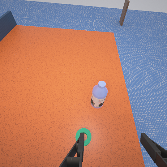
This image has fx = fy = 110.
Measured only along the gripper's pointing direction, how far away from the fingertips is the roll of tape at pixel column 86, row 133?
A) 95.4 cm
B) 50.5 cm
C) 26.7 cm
C
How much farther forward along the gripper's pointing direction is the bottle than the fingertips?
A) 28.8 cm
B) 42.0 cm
A
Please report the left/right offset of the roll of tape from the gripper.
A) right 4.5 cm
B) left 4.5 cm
B
